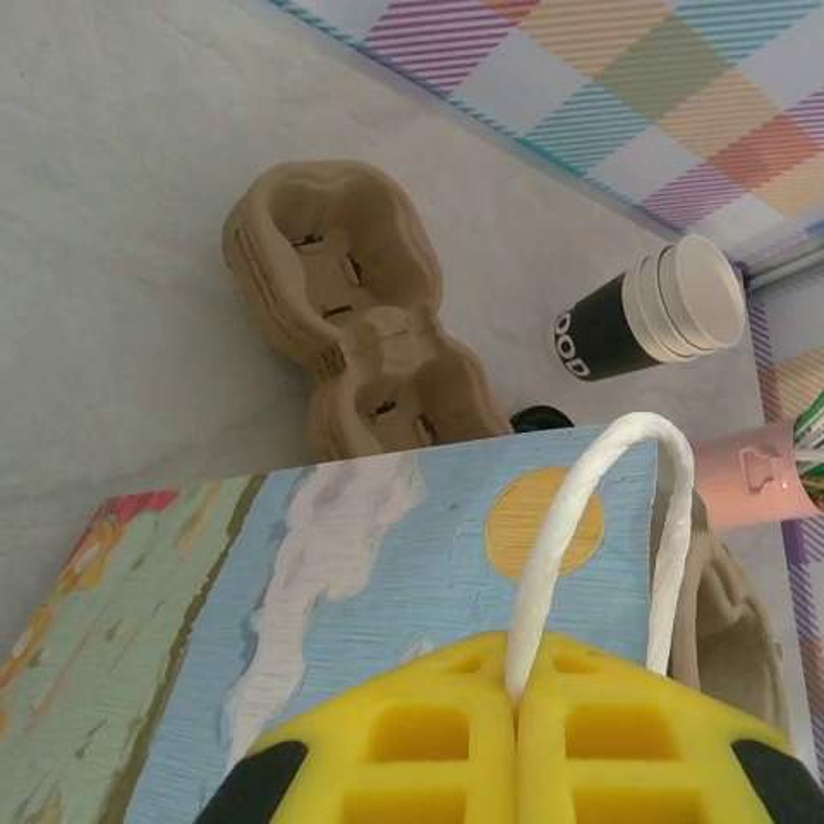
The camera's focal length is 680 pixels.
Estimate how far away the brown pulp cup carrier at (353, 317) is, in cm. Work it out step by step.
Actual size ~ 10.1 cm
Opposite edges: (282, 351), (441, 277)
Size in the image = sqrt((441 - 282)**2 + (351 - 277)**2) = 175 px
Distance = focal length * actual size / size in the image = 680 * 10.1 / 175 = 39.2 cm
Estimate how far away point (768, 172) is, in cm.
72.5
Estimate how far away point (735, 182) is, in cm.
73.7
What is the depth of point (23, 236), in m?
0.332
